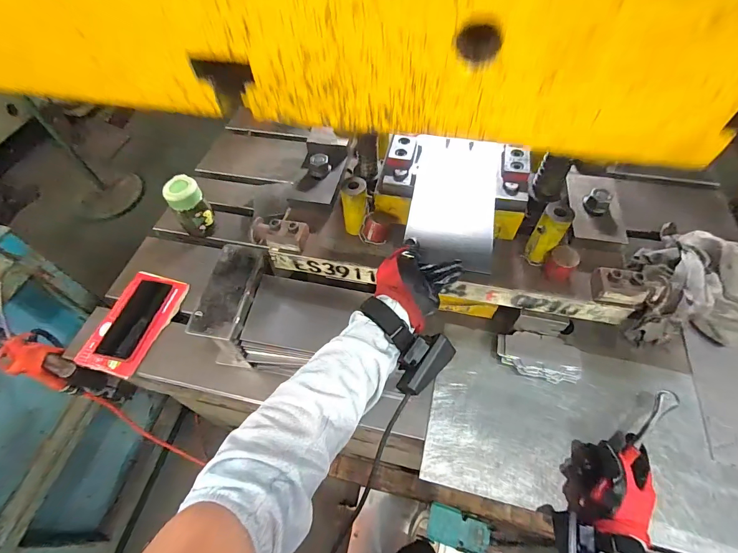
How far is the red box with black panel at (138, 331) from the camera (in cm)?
68.4
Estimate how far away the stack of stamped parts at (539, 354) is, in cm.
60.4
